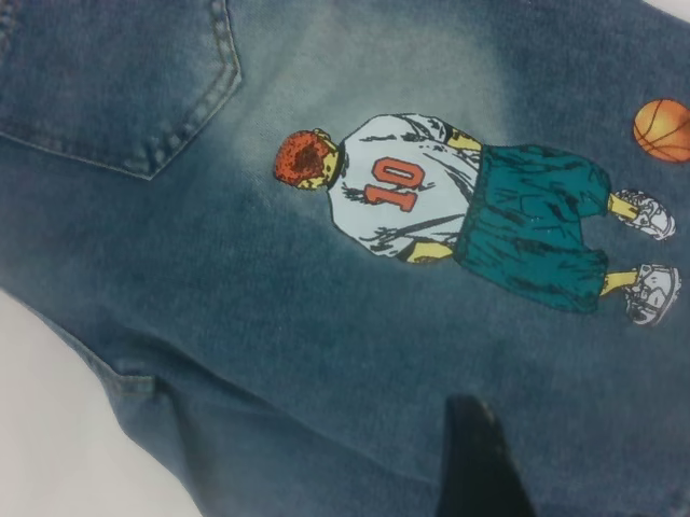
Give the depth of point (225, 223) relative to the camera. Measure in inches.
Along the camera's viewing axis, point (225, 223) is 10.7 in out.
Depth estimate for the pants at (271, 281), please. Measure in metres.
From the viewpoint of this photo, the pants at (271, 281) is 0.266 m away.
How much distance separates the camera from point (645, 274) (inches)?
Point (645, 274) lies at roughly 9.8 in from the camera.
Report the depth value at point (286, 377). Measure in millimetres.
Relative to the camera, point (286, 377) sits at a depth of 258 mm.
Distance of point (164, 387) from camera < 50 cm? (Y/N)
Y
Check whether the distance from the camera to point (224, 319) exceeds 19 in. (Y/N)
N
